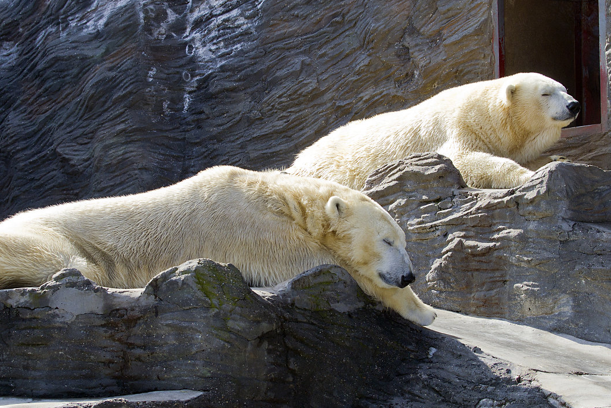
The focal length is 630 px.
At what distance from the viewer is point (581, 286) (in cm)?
437

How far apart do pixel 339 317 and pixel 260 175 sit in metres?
1.25

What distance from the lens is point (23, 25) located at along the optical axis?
34.3 ft

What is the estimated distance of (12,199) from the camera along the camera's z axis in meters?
10.2

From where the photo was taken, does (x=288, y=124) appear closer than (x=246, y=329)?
No

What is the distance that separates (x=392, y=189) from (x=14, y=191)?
24.1 feet

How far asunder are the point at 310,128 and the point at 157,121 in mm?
2416

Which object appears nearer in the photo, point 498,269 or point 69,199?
point 498,269

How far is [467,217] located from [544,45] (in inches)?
231

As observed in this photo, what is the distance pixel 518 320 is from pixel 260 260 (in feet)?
6.65

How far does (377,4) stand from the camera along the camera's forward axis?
8.40m

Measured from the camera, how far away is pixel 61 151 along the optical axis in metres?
9.71

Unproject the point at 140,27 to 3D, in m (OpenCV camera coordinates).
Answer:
(-2.50, -2.69, 9.46)

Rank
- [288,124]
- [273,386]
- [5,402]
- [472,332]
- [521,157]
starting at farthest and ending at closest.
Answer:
[288,124]
[521,157]
[472,332]
[273,386]
[5,402]

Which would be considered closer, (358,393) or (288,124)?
(358,393)

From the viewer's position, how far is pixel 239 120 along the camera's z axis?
9.31m

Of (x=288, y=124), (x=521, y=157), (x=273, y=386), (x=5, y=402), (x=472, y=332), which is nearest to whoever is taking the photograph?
(x=5, y=402)

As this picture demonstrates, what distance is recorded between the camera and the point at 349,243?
3886mm

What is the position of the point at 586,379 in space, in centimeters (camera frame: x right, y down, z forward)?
(153, 96, 346)

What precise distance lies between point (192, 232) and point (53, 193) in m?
6.93

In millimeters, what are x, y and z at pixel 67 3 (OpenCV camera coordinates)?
(-3838, -3235, 10009)

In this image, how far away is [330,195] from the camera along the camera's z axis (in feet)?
13.2

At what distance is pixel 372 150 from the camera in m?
6.42
